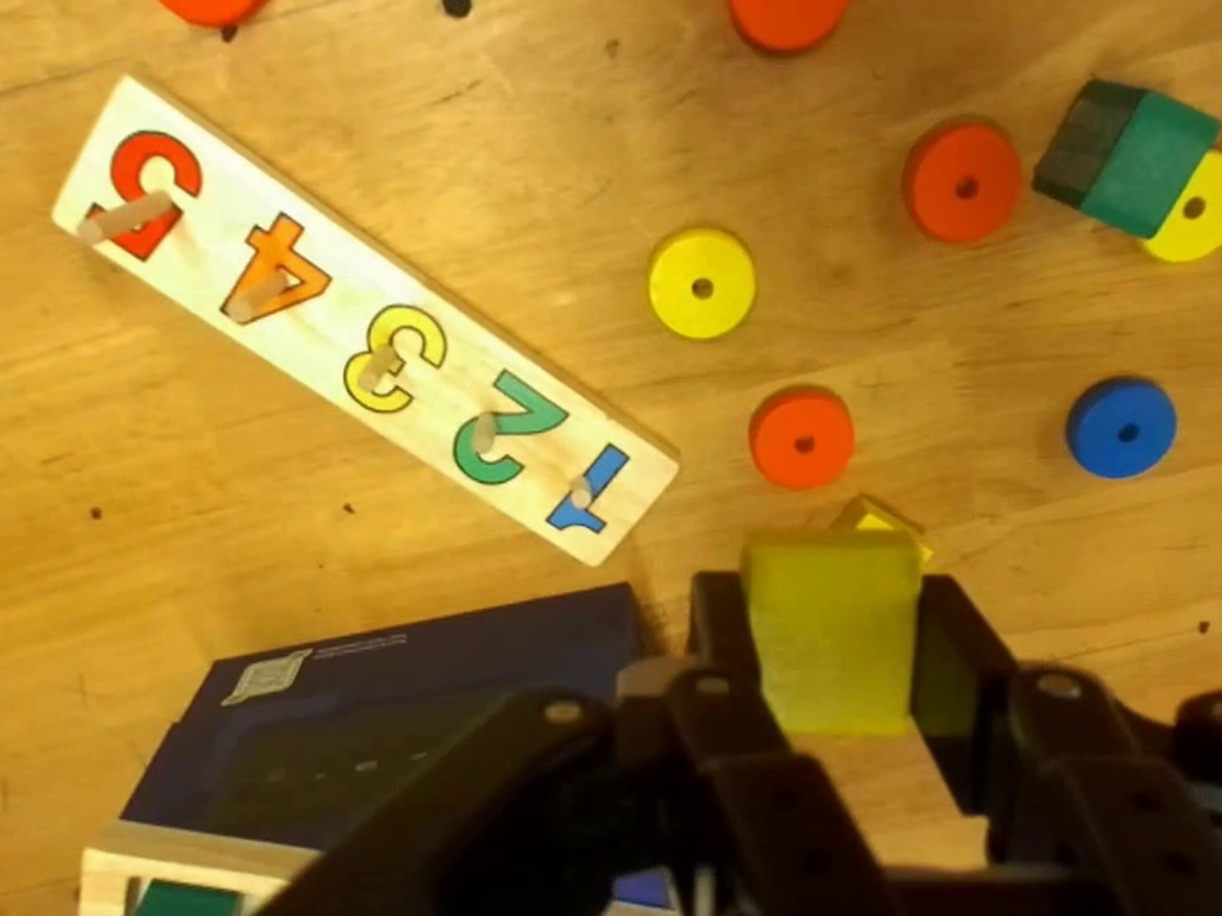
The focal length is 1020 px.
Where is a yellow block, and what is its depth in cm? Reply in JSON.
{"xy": [835, 634], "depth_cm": 16.2}
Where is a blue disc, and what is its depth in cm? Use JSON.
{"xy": [1120, 427], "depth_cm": 37.6}
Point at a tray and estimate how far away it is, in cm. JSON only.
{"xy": [101, 915], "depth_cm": 28.5}
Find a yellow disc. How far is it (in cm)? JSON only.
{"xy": [700, 282], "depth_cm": 35.0}
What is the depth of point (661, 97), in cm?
32.7
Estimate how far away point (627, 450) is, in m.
0.367
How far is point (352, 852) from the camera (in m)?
0.096
